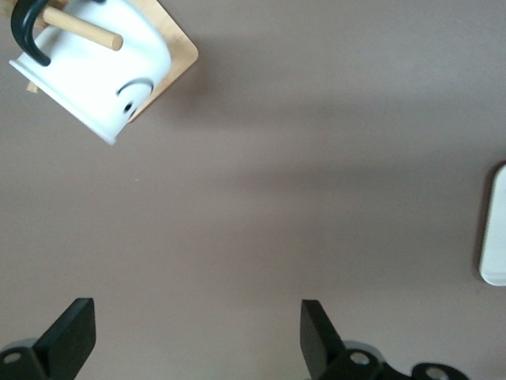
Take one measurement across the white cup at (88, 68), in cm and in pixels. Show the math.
True size ≈ 8.2 cm
Edges: (60, 104), (136, 10)
Size in pixels = √((136 - 60)² + (104 - 10)²) = 121 px
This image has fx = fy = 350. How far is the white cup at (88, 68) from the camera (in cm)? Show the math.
Depth = focal length × true size / size in pixels = 350 × 8.2 / 121 = 23.7 cm
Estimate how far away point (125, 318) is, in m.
0.631
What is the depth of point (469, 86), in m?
0.524
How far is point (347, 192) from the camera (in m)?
0.569
